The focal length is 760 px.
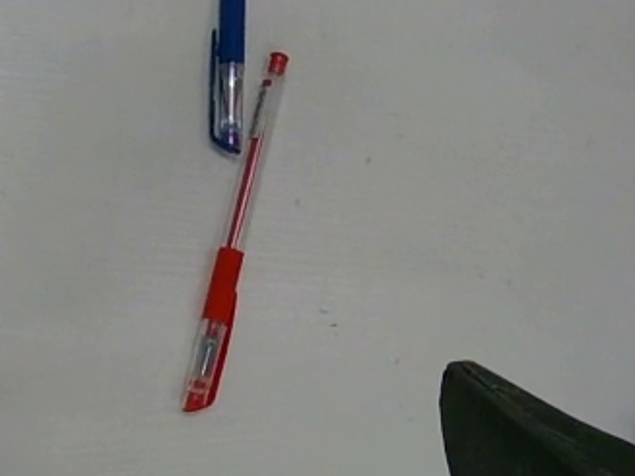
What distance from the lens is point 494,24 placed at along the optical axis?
1.222 feet

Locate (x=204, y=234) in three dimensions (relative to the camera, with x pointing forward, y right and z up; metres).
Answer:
(0.298, -0.045, 0.001)

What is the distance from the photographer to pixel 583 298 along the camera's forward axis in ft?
1.27

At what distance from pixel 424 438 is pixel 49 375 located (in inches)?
6.55

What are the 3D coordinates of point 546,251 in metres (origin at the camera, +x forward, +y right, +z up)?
(0.378, 0.109, -0.007)

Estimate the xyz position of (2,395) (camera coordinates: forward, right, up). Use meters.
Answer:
(0.258, -0.112, -0.056)

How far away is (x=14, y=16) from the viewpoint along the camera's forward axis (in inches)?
10.64

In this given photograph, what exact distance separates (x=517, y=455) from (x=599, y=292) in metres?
0.30

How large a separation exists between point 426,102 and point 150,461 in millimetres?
197

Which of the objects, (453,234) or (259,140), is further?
(453,234)

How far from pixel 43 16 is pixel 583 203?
0.874ft

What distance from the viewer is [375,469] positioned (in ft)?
1.07

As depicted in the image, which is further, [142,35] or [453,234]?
[453,234]

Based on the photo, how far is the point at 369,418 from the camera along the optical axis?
327 mm

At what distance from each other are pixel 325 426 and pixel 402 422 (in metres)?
0.04

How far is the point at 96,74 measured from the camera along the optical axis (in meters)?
0.28

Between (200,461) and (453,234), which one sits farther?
(453,234)

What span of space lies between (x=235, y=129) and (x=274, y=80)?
0.03 meters

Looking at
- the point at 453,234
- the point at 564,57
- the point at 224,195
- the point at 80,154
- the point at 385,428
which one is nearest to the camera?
the point at 80,154

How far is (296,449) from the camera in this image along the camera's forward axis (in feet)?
1.02

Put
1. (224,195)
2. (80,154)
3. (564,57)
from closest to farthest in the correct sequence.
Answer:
(80,154) → (224,195) → (564,57)

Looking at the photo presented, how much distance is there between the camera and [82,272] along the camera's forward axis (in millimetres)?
275

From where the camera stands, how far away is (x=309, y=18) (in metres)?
0.33
